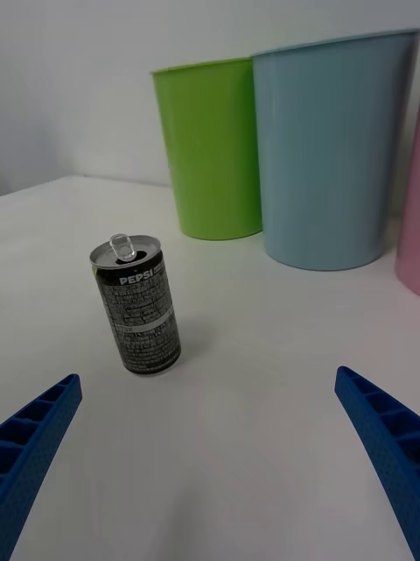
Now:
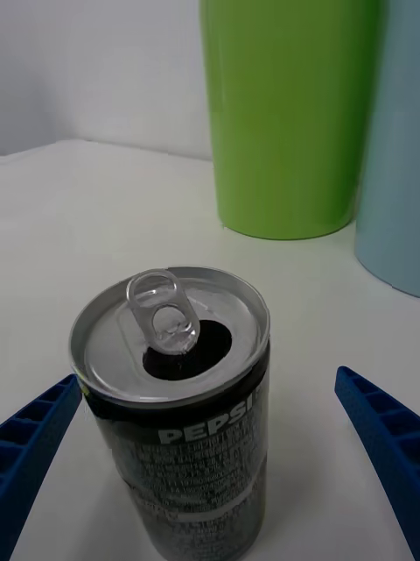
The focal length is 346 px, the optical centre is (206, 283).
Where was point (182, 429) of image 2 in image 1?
[127, 277]
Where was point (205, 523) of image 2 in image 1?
[143, 333]
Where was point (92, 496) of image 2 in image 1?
[97, 357]
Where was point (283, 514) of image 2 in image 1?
[188, 354]
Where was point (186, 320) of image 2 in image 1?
[132, 251]
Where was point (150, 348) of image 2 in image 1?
[118, 259]
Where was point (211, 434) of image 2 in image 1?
[137, 281]
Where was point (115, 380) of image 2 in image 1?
[106, 265]
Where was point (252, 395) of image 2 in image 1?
[152, 270]
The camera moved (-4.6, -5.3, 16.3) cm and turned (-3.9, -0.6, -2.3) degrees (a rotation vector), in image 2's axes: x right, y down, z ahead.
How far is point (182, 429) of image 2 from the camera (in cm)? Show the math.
Same point in image 1: (127, 277)
Lens distortion: small
With the camera's turn undone = (127, 277) rotated by (3.9, 0.6, 2.3) degrees = (131, 250)
Parallax in y = 250 - 429 = -179 px
Pixels from centre = 250 - 283 = -33 px
Depth = (focal length · move down - pixels from centre · move ahead) / parallax = (346 · (-5.3) - (-33) · 16.3) / (-179) = (-1833.8 - (-537.9)) / (-179) = -1295.9 / (-179) = 7.2 cm
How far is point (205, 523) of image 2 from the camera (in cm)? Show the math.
Same point in image 1: (143, 333)
Lens distortion: too large to triangulate
Depth by eye ≈ 10.1 cm
